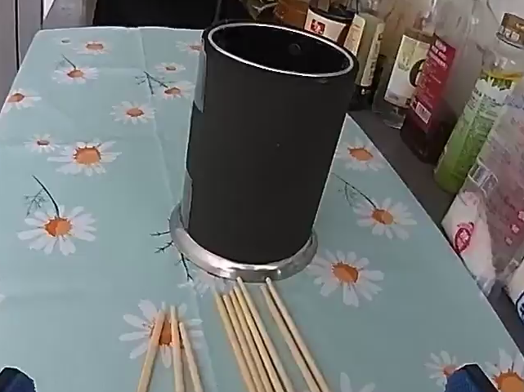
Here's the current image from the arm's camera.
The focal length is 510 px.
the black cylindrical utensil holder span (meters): 0.19
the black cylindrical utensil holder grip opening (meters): 0.10
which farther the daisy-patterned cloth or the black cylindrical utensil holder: daisy-patterned cloth
